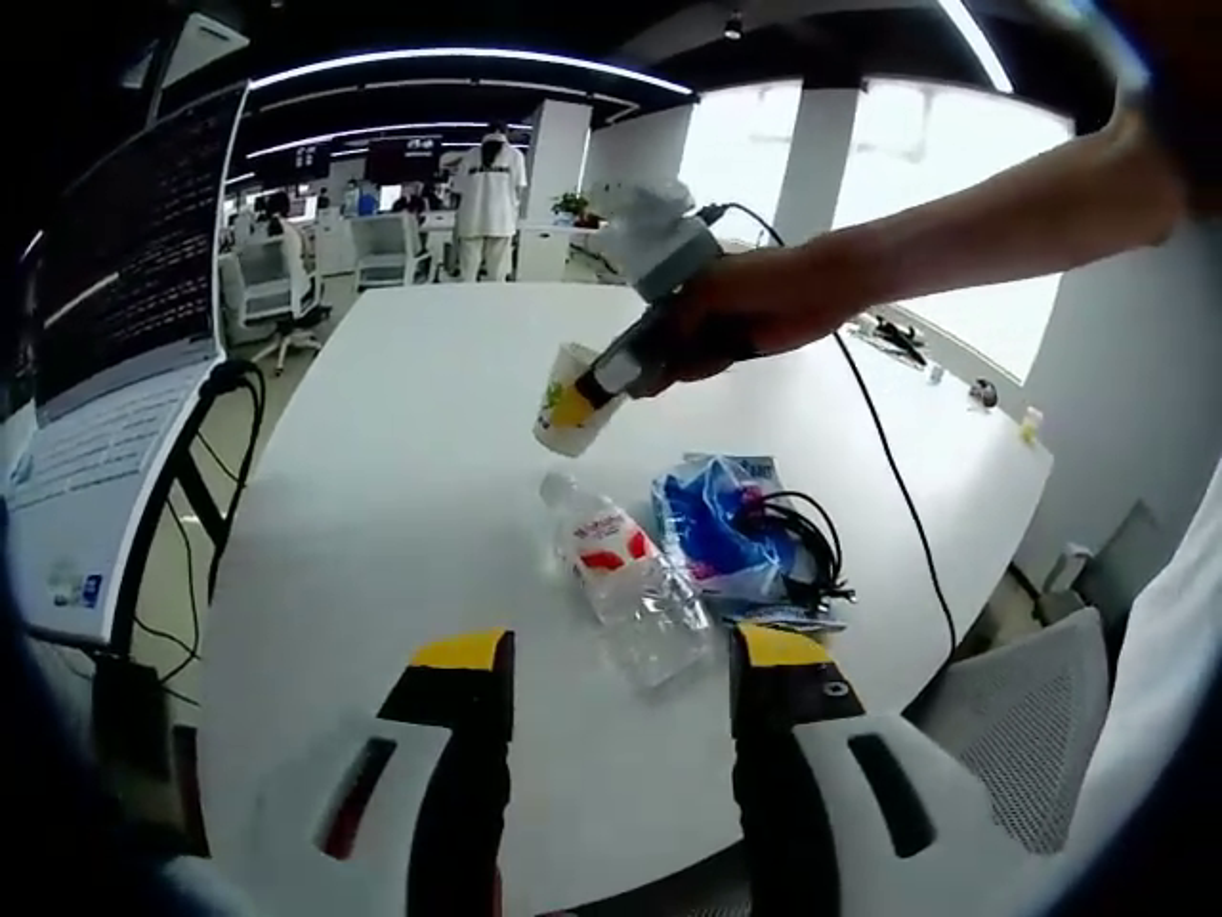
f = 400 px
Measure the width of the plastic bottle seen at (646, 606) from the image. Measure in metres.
0.056m
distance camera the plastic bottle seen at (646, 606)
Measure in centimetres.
23.9cm
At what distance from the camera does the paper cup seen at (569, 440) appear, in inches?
12.1in
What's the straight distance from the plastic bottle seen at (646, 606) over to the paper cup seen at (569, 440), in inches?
5.4in
